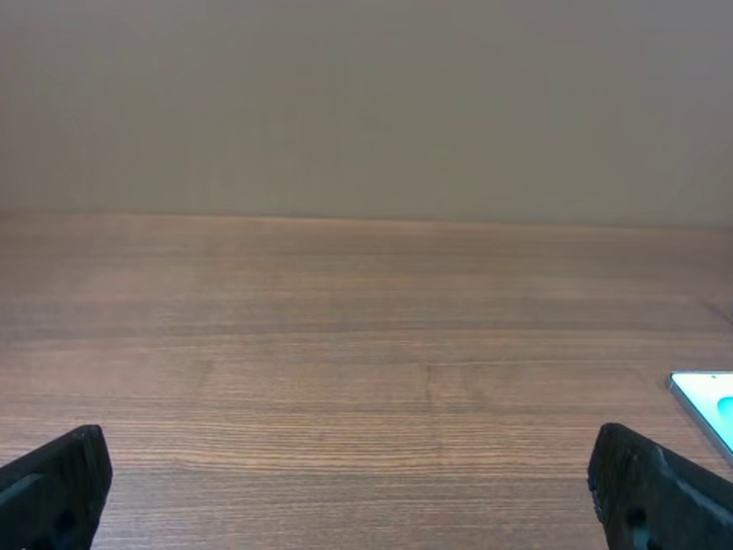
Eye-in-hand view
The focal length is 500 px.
(1) So how far away from us is the plain beige wall at <322, 92> in this picture? Answer in a sentence.
Solution: The distance between the camera and the plain beige wall at <322, 92> comes out to 56.4 cm.
(2) Estimate the distance from the camera to the surface at <245, 223>. Answer in a sentence.
Solution: In this image, the depth of the surface at <245, 223> is roughly 61.1 cm.
(3) What depth does the camera see the surface at <501, 225> at? Answer in a sentence.
Solution: The surface at <501, 225> sits 64.1 cm from the camera.
